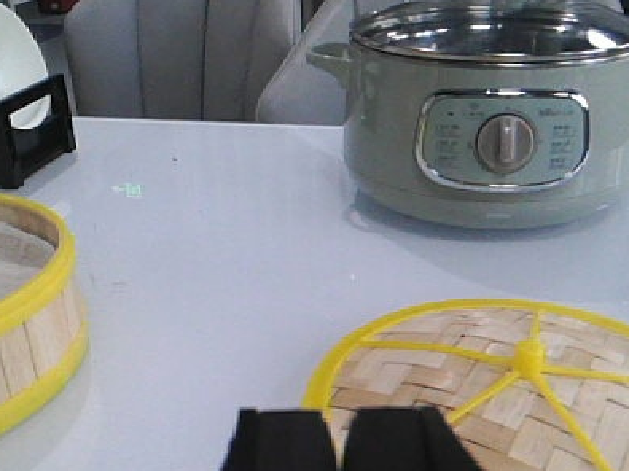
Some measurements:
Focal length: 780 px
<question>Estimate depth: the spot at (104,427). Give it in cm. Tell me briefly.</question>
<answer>40.9 cm from the camera.</answer>
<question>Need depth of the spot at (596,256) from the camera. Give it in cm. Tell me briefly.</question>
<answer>Close to 57.8 cm.</answer>
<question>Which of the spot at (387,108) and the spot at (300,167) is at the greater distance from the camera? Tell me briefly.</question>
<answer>It's the spot at (300,167).</answer>
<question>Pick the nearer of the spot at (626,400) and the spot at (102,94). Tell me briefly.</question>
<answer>It looks like the spot at (626,400) is nearer.</answer>
